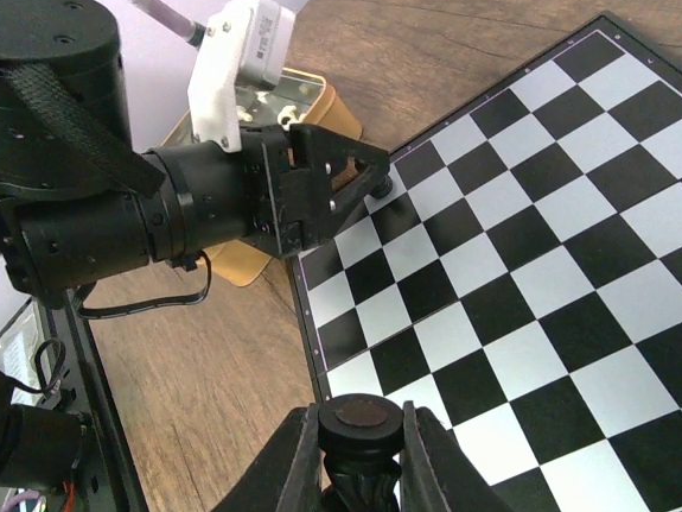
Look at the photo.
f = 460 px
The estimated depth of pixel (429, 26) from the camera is 0.427 m.
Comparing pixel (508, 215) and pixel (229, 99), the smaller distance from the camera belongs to pixel (229, 99).
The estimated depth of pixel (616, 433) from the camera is 0.194 m.
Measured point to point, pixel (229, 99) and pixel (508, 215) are 0.169 m apart.
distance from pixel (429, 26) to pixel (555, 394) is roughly 0.349 m
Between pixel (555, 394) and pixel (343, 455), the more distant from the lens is pixel (555, 394).
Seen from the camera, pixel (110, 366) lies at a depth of 0.453 m.
